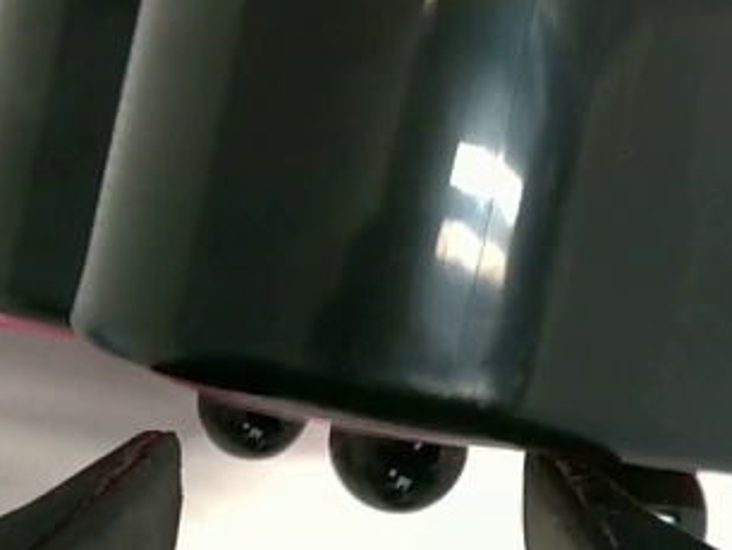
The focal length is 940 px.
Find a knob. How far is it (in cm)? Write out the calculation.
Location: (395, 474)
Edges: (333, 466), (456, 483)
Size in the image = √((456 - 333)² + (483 - 466)²) = 124 px
Actual size ≈ 2.8 cm
Depth = focal length × actual size / size in the image = 940 × 2.8 / 124 = 21.2 cm
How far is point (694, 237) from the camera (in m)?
0.120
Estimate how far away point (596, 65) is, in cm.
10.4
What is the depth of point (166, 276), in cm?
9.8
